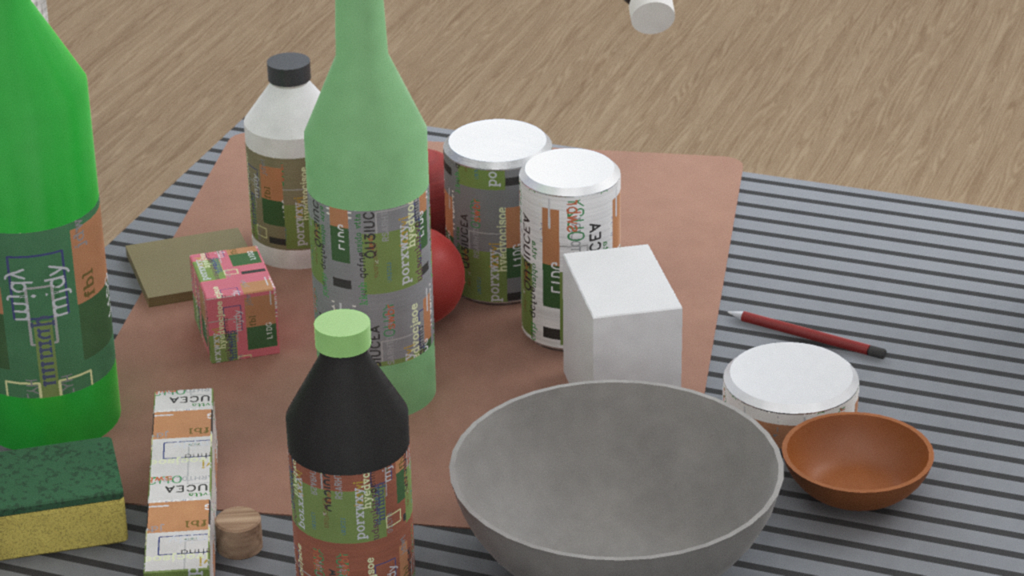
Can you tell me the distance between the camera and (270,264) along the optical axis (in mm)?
1859

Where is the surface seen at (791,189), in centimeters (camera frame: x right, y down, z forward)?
(20.8, -7.4, 195.5)

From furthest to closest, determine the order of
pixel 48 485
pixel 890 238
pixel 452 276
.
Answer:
pixel 890 238
pixel 452 276
pixel 48 485

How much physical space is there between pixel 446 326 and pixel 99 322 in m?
0.259

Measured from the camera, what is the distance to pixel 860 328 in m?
1.769

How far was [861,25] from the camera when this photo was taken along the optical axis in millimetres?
3752

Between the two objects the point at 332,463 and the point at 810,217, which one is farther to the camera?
the point at 810,217

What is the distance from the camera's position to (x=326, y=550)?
1438mm

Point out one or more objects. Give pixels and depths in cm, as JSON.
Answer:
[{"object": "can", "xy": [790, 386], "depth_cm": 163.7}]

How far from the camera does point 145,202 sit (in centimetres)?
329.4

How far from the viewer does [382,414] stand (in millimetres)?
1411

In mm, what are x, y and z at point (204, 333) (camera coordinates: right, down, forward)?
(-205, 30, 1753)

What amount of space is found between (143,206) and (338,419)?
1.925 metres

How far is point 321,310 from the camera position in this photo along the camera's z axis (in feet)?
5.426

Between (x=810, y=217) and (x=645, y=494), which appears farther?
(x=810, y=217)

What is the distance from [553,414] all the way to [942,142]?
1928 millimetres

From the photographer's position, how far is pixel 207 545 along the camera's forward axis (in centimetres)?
148.0

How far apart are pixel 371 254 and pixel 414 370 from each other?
0.093 metres
